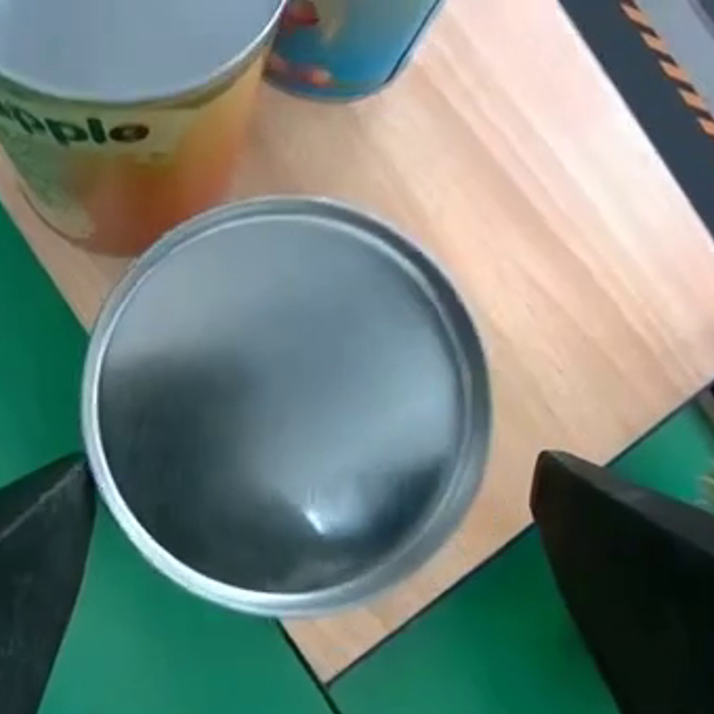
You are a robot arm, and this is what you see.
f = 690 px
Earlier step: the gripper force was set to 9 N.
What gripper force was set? The gripper force was set to 9 N.
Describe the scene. A can with a shiny metal end sits between two dark gripper fingers, seen from above. Behind it are a can with a green and orange label and part of a blue item, on a light wooden board. The surface around the board's near edges is green.
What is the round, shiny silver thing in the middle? It is the metal end of a can, seen from above.
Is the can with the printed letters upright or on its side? Upright
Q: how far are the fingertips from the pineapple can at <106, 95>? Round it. ~3 inches
